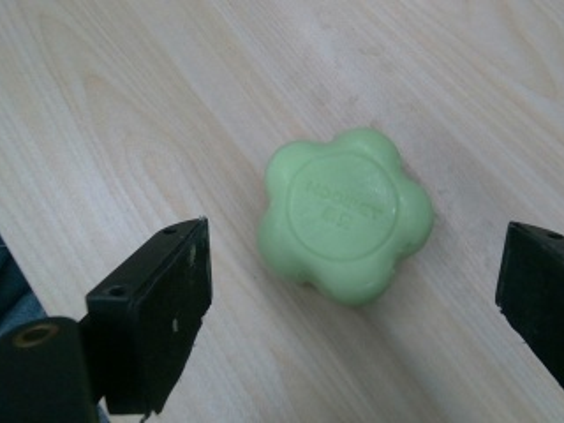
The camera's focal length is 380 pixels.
[request] Estimate the distance between the camera and the green flower-shaped soap at pixel [346, 214]. (in cm) Return JSON.
[reply] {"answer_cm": 13.0}
[request] Based on this photo, what's the distance between the green flower-shaped soap at pixel [346, 214] and the spot at [201, 159]? (in cm) Return JSON.
[reply] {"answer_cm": 7.9}
[request] What depth does the camera see the spot at [471, 372] at? (in cm) Return JSON.
[reply] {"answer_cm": 14.6}
[request] Is the spot at [0, 20] further back in the scene than the spot at [249, 365]? Return JSON.
[reply] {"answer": true}
[request] Next, the distance between the spot at [249, 365] and the spot at [0, 20]. (in cm) Return JSON.
[reply] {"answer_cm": 20.7}
[request] Checking: how far is the spot at [201, 159] from my camera right now? (in cm) Return JSON.
[reply] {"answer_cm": 17.7}
[request] What is the depth value of the spot at [342, 37]? (in cm) Return JSON.
[reply] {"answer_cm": 18.4}
